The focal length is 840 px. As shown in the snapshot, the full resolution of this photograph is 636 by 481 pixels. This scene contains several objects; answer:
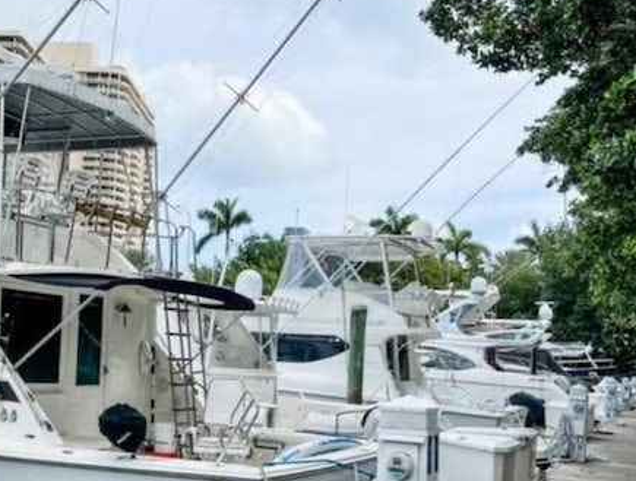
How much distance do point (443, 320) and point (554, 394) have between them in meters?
4.29

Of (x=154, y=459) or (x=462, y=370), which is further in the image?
(x=462, y=370)

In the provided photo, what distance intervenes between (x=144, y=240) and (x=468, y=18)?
4227mm

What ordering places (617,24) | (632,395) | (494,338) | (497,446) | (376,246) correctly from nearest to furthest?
1. (617,24)
2. (497,446)
3. (376,246)
4. (494,338)
5. (632,395)

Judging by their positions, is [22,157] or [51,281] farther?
[22,157]

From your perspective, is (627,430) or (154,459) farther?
(627,430)

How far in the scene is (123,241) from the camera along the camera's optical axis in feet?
31.5

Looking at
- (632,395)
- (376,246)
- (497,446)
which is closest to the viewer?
(497,446)

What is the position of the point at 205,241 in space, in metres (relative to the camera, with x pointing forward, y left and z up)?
(38.72, 5.24, -0.07)

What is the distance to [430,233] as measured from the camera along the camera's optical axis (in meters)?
12.9

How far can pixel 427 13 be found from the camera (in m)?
7.76

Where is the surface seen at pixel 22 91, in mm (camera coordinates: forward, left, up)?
(7784, 2776, 1404)

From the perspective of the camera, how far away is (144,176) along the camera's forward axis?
31.3ft

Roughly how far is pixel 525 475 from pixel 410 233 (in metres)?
4.89

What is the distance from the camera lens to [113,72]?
940 centimetres

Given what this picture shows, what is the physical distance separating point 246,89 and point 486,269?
30.1 meters

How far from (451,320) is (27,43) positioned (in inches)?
562

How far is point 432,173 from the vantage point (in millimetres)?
13199

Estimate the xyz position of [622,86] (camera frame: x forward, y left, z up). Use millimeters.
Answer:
(5453, -1902, 958)

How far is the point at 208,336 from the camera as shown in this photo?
924 centimetres

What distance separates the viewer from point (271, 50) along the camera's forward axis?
9.17m

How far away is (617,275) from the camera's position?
10.4 meters

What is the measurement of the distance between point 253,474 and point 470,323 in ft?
52.4
